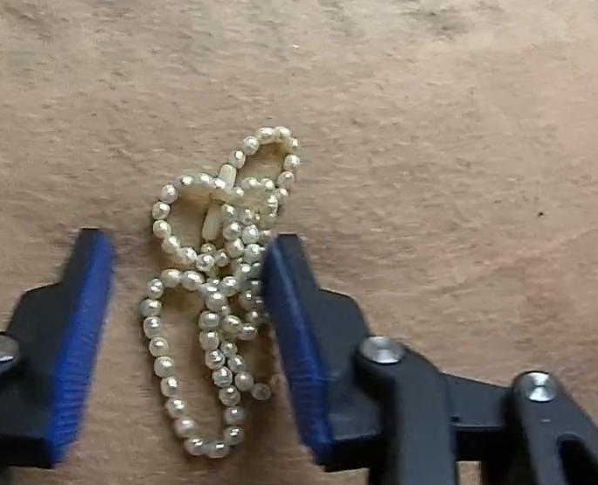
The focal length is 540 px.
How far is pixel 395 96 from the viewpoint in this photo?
14.5cm

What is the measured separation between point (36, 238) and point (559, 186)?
0.496 ft

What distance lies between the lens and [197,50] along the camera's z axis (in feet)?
0.427

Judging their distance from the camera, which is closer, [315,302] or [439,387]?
[439,387]

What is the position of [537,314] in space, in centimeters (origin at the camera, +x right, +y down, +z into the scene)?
(7.1, 2.4, 14.9)

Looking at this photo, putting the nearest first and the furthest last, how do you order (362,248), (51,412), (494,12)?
(51,412)
(362,248)
(494,12)

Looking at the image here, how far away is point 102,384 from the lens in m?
0.112

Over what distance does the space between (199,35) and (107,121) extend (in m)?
0.034

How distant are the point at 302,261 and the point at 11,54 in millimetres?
87

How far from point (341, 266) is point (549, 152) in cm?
8.3

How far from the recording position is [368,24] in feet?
0.484

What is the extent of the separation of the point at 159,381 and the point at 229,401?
16 millimetres

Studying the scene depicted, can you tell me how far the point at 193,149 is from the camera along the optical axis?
12.6cm

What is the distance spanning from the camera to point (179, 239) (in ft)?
0.397

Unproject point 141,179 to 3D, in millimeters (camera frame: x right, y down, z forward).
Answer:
(-37, -14, 121)

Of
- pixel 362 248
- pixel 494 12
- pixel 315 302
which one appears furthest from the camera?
pixel 494 12

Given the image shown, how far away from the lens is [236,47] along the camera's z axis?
13.4 cm

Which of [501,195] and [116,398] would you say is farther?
[501,195]

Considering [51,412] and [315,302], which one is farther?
[315,302]

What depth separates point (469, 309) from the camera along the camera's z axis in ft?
0.466

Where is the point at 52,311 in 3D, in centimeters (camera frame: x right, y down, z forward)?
(-4.1, 1.3, 8.6)

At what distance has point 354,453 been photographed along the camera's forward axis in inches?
3.10

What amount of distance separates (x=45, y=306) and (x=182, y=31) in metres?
0.081
